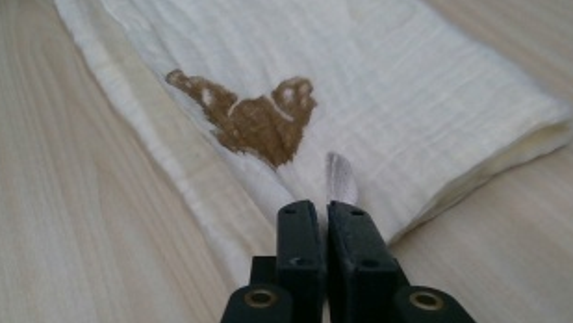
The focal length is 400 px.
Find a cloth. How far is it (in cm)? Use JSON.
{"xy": [308, 69], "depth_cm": 18.9}
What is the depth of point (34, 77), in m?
0.21
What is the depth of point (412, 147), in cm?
15.7
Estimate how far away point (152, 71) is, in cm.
19.7
